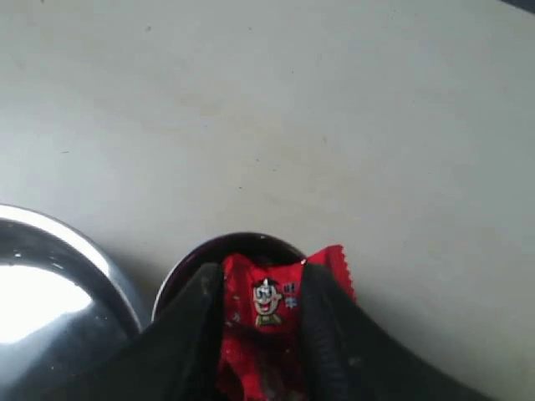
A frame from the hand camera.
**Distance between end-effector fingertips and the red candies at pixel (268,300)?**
I'd put it at 0.4 inches.

